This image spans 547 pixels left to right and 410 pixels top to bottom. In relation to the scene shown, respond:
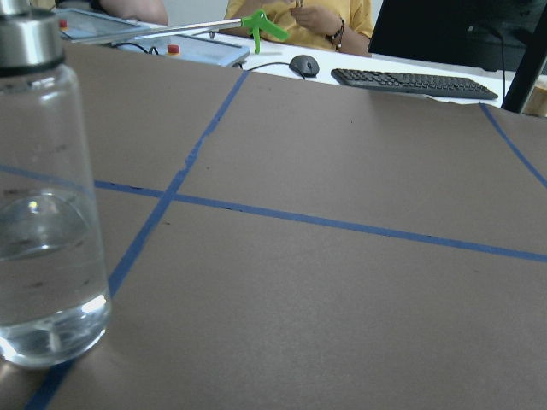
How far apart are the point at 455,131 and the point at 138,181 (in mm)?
444

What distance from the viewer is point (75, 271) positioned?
18.4 centimetres

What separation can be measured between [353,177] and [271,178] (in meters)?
0.090

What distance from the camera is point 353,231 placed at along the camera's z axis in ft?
1.115

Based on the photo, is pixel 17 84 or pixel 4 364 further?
pixel 4 364

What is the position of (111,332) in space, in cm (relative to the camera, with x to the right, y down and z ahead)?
(-9.4, 7.5, 22.8)

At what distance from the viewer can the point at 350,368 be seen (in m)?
0.230

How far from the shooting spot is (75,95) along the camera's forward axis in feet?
0.504

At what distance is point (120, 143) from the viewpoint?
41.2 cm

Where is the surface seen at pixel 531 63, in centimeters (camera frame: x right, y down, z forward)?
(45.4, -24.8, 69.6)

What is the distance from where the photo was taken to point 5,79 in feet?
0.441

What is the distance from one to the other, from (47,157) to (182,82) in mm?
465

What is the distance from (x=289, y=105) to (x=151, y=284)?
1.243 feet

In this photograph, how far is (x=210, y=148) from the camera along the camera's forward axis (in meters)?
0.429

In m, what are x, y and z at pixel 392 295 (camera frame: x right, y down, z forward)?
(0.085, 0.066, 0.284)

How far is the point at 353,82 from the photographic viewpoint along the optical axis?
0.988 meters

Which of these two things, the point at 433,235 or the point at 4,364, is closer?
the point at 4,364

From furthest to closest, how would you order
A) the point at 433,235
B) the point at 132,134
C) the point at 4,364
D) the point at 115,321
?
1. the point at 132,134
2. the point at 433,235
3. the point at 115,321
4. the point at 4,364

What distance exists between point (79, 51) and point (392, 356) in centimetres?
65.4

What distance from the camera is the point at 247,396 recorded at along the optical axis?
208 mm

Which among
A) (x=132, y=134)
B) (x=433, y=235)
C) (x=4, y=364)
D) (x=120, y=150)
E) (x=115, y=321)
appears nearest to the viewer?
(x=4, y=364)

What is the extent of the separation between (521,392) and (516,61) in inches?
29.62
